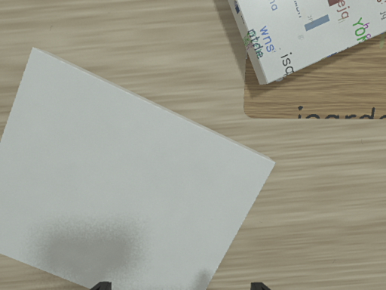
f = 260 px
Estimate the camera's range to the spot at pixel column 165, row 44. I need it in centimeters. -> Roughly 20.5 cm.
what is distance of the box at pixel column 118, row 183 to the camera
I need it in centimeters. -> About 20.4 cm from the camera.
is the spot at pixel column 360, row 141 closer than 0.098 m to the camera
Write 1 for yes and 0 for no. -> 0
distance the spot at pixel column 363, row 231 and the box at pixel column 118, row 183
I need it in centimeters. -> Just about 22.2 cm.
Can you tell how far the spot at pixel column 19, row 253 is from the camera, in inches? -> It's about 8.5 in away.
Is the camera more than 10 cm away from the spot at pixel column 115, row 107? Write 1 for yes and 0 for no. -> 1
